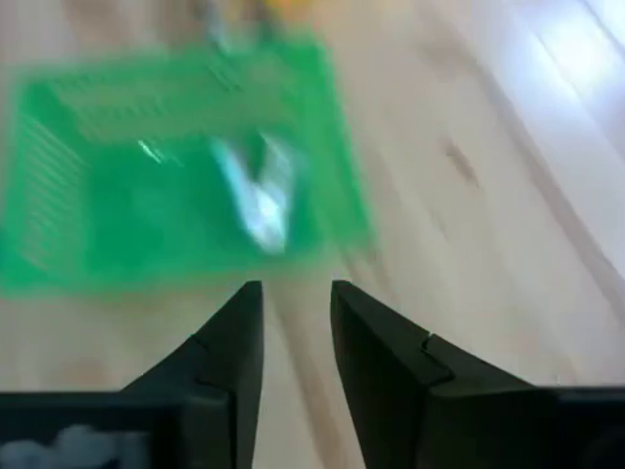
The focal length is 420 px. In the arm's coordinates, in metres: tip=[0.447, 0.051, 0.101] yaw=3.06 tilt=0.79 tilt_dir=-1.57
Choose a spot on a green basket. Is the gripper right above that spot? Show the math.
Green basket: at (119, 219)
Spot straight below the gripper: (304, 363)
Error right in the picture ≈ -0.100 m
Error up in the picture ≈ 0.075 m
Picture right, in the arm's axes = (cos(yaw), sin(yaw)) = (cos(3.06), sin(3.06)) = (-0.997, 0.082)
Picture up, in the arm's axes = (-sin(yaw), cos(yaw)) = (-0.082, -0.997)
Move = error right × picture right + error up × picture up = -0.100 × (-0.997, 0.082) + 0.075 × (-0.082, -0.997) = (0.094, -0.083) m
Target = tip + move = (0.447, 0.051) + (0.094, -0.083) = (0.541, -0.032) m
Distance to move = √(0.094² + (-0.083)²) = 0.125 m
Lined up (within 0.02 m)? 0.125 ≥ 0.02, so no
